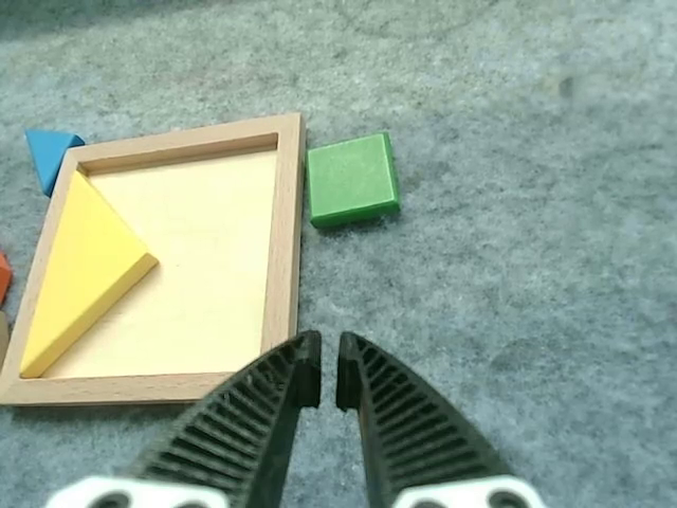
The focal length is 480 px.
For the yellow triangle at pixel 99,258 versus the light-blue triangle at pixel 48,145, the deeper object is the light-blue triangle.
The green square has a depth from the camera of 18.7 cm.
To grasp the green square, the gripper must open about 3.4 cm.
